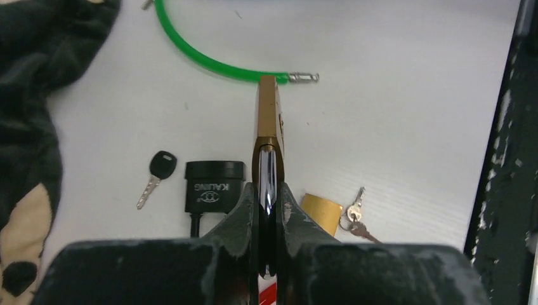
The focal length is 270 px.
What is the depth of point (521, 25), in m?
0.303
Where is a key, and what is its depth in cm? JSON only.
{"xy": [163, 163], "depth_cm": 28.3}
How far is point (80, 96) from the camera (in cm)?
32.5
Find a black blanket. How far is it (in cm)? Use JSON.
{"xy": [54, 31], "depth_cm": 30.4}
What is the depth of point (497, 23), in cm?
30.7
